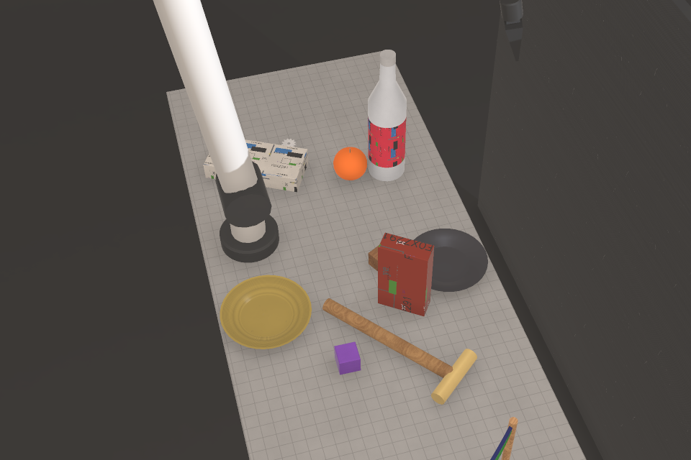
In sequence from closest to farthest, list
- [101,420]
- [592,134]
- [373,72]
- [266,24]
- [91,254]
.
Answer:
1. [592,134]
2. [373,72]
3. [101,420]
4. [91,254]
5. [266,24]

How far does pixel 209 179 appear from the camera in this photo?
79.62 inches

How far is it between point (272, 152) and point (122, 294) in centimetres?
84.5

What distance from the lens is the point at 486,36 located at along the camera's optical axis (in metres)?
3.35

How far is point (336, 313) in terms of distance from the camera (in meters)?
1.76

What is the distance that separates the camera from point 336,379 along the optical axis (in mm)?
1694

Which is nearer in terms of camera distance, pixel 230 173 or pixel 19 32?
pixel 230 173

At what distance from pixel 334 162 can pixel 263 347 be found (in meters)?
0.46

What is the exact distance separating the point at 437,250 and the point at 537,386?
343mm

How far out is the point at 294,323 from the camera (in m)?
1.76

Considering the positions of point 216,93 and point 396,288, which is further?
point 396,288

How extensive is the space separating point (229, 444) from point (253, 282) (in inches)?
26.39

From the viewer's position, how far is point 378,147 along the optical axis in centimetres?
194.0

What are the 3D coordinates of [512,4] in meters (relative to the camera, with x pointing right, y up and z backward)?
(0.272, 0.367, -1.576)

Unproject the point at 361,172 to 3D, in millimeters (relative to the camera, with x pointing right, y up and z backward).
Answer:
(33, 118, -1980)

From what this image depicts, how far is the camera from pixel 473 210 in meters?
2.82

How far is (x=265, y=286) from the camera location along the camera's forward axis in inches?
71.61
